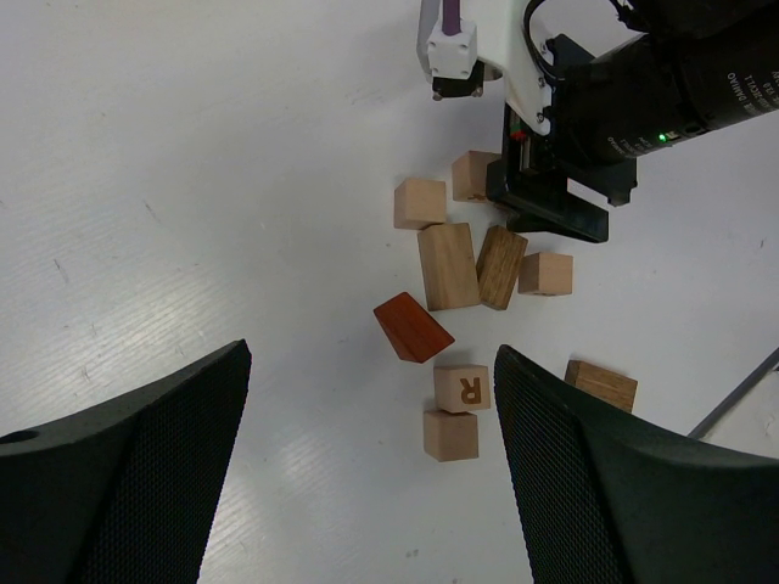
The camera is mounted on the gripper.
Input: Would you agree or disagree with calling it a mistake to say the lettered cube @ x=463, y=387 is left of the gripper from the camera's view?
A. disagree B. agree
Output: B. agree
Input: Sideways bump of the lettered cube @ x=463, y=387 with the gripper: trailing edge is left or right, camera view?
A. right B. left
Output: B. left
